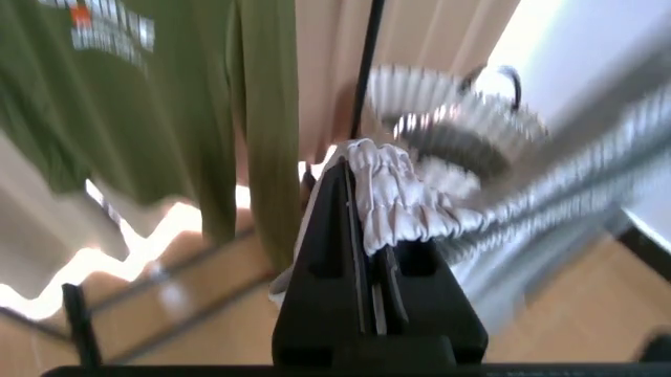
- camera distance difference the surface at <601, 334> vs the surface at <302, 58>: 275 millimetres
- camera range to the surface at <417, 48>: 981 millimetres
- camera range to the surface at <605, 247>: 1199 millimetres
- distance the surface at <302, 58> to the surface at <301, 57>: 4 millimetres
- the surface at <604, 265> range from camera: 1159 millimetres
- lens-to-surface at <301, 57> distance: 742 millimetres
- the surface at <477, 21> depth: 1083 millimetres
- d(the surface at <477, 21>, the surface at <604, 265>): 934 millimetres
